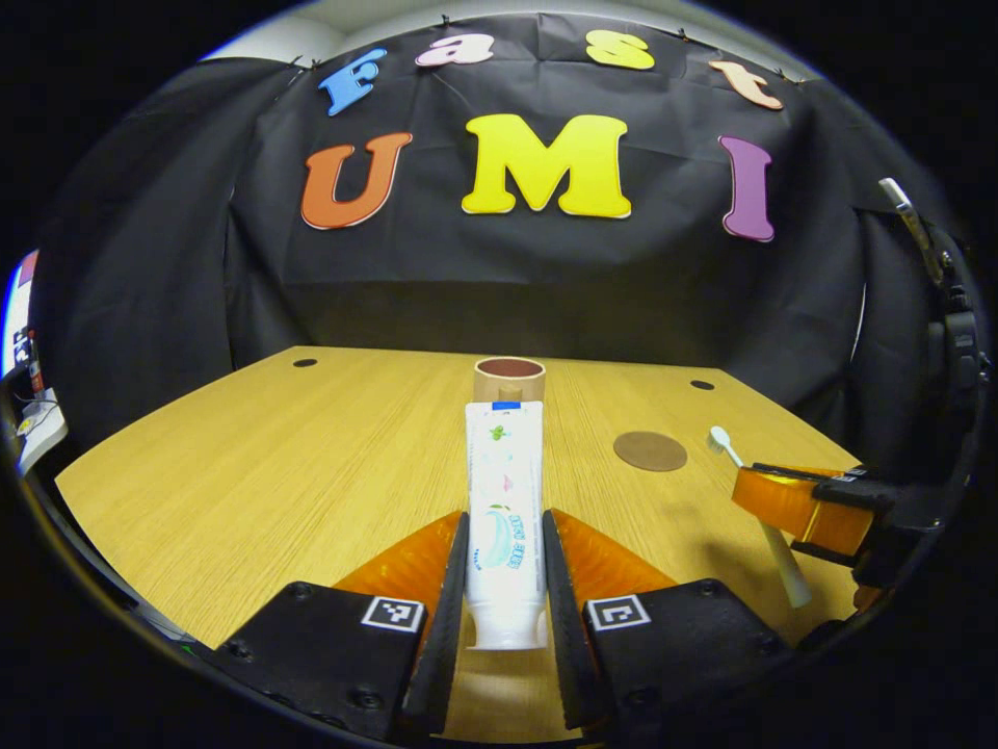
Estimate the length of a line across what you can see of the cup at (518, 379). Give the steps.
Real size ≈ 6.9 cm
Opposite edges: (474, 379), (545, 379)
Size in pixels = 545 - 474 = 71 px
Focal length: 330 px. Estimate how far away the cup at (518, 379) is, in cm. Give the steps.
Distance from the camera = focal length · real size / size in pixels = 330 · 6.9 / 71 = 32.1 cm
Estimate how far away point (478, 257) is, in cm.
61.7
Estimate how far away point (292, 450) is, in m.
0.311
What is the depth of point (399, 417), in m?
0.414
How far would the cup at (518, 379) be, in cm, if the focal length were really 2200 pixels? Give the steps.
Distance from the camera = focal length · real size / size in pixels = 2200 · 6.9 / 71 = 213.8 cm
